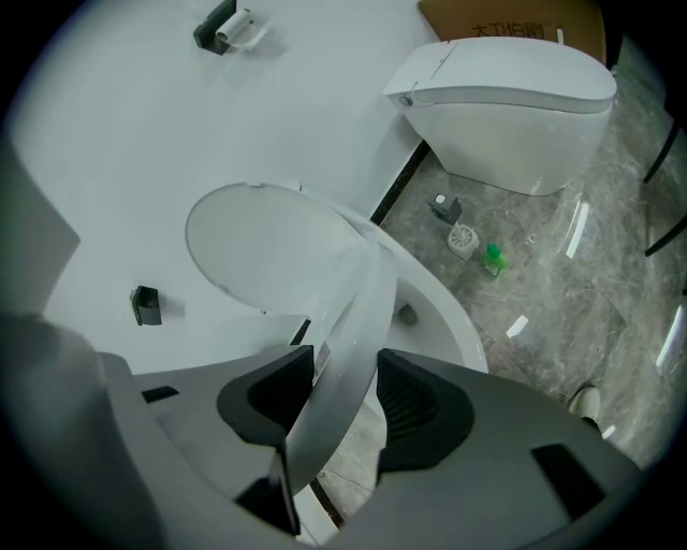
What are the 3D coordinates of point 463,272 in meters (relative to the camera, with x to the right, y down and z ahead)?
(0.490, 0.010, 0.576)

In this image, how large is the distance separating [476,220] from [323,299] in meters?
0.694

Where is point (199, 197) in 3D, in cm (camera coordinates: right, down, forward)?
(-52.8, -26.7, 44.7)

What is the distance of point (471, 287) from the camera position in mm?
542

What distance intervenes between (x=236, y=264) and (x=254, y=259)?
0.170 feet

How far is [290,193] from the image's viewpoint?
0.326 meters

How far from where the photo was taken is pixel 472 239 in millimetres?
498

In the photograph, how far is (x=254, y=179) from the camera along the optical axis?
51.9cm

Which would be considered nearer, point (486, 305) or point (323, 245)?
point (323, 245)

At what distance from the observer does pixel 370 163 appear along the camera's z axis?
685mm

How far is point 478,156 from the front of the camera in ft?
1.372

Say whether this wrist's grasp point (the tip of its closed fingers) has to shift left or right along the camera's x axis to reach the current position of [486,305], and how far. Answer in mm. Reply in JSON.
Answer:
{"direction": "right", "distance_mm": 547}

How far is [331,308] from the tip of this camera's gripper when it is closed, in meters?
0.366

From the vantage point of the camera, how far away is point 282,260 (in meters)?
0.404

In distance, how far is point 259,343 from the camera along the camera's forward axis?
1.083 metres

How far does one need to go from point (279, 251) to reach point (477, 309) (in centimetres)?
71.2

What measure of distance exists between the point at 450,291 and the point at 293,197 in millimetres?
666

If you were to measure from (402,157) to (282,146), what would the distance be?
0.594 meters

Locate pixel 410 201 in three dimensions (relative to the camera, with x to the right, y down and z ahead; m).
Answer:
(0.367, -0.375, 0.813)

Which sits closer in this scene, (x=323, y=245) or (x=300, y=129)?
(x=323, y=245)

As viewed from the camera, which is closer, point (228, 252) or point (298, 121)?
point (228, 252)

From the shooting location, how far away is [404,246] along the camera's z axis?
0.803 m

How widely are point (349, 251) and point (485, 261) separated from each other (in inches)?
17.70

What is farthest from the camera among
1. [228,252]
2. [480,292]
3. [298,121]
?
[480,292]

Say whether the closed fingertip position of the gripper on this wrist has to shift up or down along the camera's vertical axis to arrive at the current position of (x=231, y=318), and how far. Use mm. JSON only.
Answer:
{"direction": "down", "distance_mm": 238}

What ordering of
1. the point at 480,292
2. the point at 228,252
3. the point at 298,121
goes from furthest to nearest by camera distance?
the point at 480,292 > the point at 298,121 > the point at 228,252

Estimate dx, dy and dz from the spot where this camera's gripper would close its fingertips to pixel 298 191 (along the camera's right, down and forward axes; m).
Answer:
(-0.090, -0.224, 0.221)
